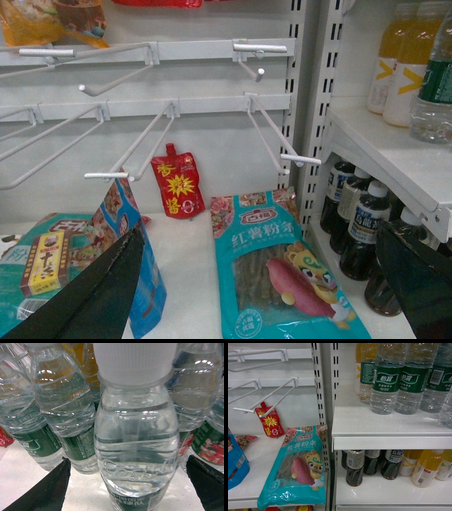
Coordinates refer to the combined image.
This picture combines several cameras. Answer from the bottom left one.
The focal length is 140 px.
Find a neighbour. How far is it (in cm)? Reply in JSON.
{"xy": [63, 413], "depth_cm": 14.9}
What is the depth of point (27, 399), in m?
0.157
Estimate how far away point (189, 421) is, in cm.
14.9
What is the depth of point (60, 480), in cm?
8.3
